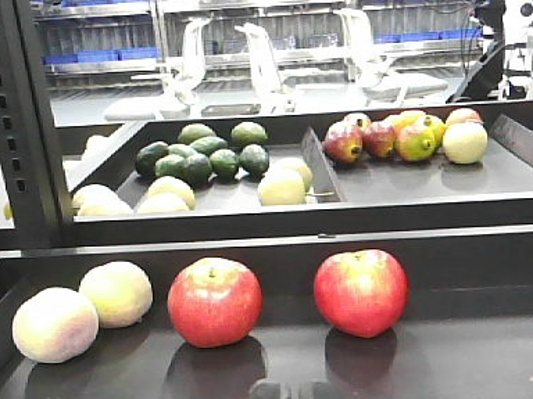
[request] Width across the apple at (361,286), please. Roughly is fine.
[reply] 97 millimetres.
